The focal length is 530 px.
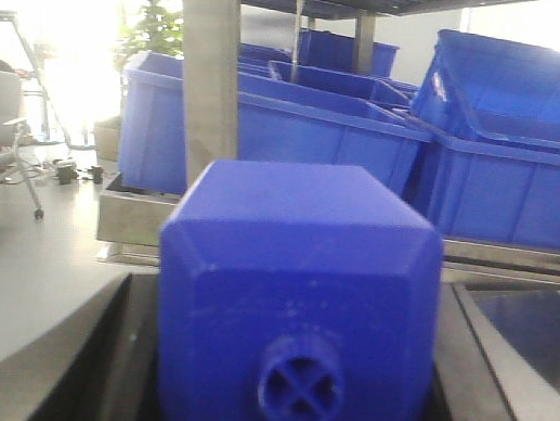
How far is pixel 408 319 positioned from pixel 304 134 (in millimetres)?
741

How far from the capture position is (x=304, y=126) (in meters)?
0.803

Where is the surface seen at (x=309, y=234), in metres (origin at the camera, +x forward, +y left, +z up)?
(0.081, -0.004, -0.004)

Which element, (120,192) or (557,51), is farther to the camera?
(557,51)

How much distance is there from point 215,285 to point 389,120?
88.5cm

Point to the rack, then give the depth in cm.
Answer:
(211, 93), 61.6 cm

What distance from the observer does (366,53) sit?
8.673 feet

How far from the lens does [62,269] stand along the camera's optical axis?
2.389 meters

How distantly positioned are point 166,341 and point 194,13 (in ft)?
1.813

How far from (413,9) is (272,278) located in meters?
1.529

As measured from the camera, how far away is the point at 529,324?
69.5 cm

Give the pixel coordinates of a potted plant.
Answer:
(153,23)

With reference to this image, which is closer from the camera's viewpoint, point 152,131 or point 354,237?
point 354,237

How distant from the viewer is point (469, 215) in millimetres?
831

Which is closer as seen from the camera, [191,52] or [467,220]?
[191,52]

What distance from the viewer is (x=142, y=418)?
80mm

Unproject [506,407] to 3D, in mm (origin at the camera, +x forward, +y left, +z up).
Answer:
(78, -32, -28)

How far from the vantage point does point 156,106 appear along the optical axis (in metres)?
0.724

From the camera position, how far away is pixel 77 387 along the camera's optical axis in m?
0.081
